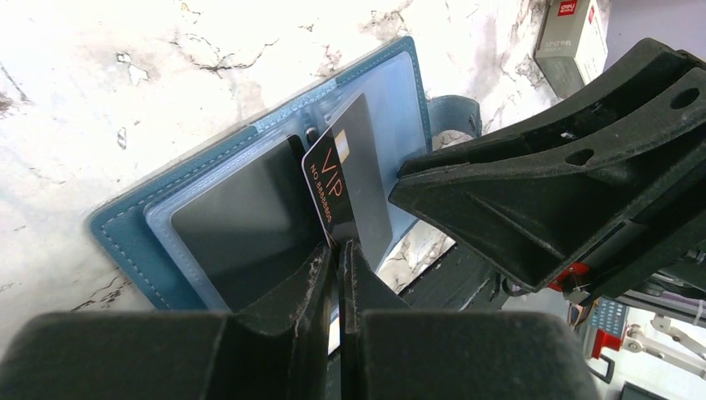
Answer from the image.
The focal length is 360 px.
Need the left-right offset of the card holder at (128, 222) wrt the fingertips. left by 2.3 inches
